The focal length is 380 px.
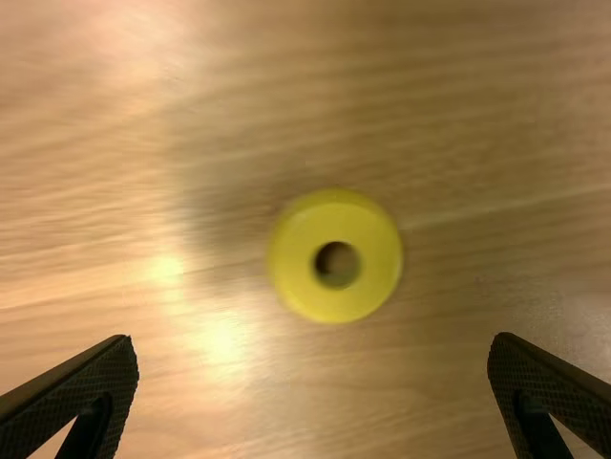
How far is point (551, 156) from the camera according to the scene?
0.139m

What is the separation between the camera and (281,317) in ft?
0.488

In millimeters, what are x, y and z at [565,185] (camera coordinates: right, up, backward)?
(99, 16, -142)

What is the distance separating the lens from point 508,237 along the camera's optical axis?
0.477ft

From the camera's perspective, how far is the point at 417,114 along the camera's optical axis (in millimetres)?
134

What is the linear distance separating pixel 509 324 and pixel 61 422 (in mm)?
155

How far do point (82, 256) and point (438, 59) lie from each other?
149mm

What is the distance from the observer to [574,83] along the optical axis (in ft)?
0.440

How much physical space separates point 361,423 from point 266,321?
2.45 inches

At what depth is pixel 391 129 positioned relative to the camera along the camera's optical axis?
5.32 inches

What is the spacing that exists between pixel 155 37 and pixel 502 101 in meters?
0.124

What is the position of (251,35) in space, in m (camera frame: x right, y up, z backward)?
(-0.020, 0.065, -0.127)

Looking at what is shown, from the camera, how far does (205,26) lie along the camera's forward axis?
0.412 feet

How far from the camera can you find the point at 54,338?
0.481 ft

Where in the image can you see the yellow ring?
[297,258]

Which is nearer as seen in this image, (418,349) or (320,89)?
(320,89)

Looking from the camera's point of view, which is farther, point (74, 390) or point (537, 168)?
point (537, 168)

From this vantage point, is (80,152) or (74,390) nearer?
(74,390)
